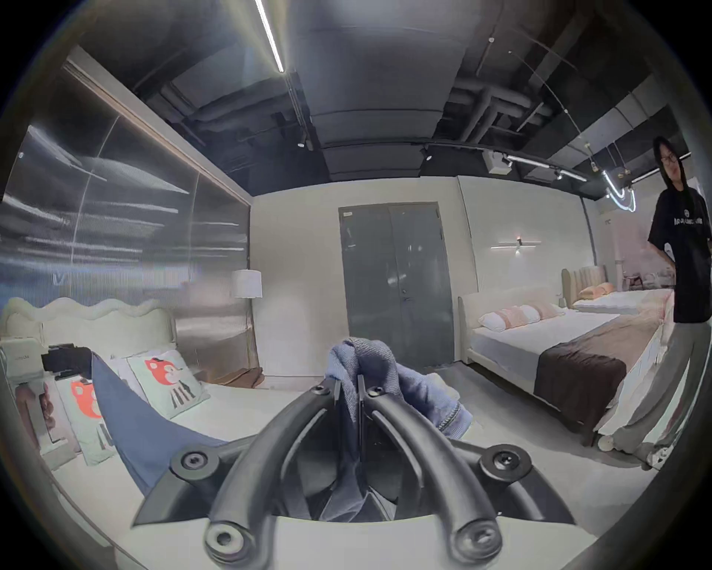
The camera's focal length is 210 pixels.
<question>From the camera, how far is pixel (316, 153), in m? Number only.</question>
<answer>2.91</answer>
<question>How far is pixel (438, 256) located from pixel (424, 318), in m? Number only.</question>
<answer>0.87</answer>
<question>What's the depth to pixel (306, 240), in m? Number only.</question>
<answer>2.83</answer>
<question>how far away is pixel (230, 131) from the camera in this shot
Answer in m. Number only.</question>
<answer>2.31</answer>
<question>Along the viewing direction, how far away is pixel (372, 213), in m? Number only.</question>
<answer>2.83</answer>
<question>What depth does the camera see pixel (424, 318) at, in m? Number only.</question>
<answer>2.73</answer>
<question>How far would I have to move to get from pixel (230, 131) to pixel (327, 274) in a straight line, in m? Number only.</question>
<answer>2.79</answer>
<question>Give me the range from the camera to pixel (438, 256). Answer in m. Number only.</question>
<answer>2.77</answer>
